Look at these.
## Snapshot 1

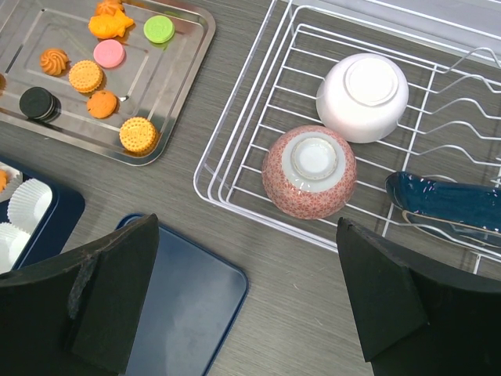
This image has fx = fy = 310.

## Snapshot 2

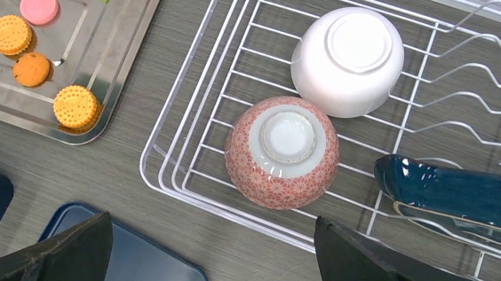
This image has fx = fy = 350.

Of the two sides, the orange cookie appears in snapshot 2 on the left.
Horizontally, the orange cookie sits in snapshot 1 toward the left.
